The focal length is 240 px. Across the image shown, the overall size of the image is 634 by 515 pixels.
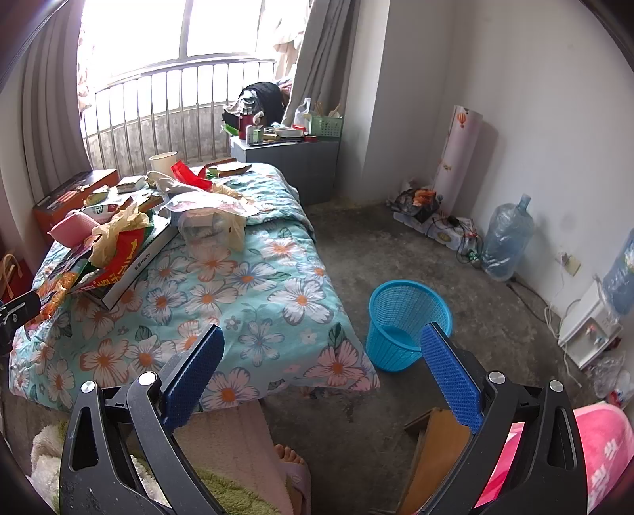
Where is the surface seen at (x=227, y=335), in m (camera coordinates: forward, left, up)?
(0.235, 0.102, -0.079)

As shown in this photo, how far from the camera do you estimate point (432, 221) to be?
4.286ft

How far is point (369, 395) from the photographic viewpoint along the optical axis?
662 mm

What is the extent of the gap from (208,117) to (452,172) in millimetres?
2173

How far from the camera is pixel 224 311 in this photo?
257 millimetres

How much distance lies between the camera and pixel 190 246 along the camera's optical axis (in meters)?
0.343

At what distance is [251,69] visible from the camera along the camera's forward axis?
1.744 metres

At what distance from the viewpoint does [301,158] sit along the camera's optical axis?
1.259m

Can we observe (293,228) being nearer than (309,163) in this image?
Yes

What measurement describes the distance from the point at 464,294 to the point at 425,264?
258mm

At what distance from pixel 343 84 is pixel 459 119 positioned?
2.455 ft

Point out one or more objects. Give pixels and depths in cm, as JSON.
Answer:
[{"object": "round blue plastic basket", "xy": [408, 320], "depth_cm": 80.3}]

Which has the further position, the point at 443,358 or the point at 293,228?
the point at 293,228

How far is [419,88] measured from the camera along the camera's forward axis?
1.156 meters

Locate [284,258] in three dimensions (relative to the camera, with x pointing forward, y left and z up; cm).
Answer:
(34.5, 5.7, 0.3)

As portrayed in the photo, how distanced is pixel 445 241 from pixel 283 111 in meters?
1.378

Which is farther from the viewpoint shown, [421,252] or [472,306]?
[421,252]

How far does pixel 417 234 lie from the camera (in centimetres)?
136.4
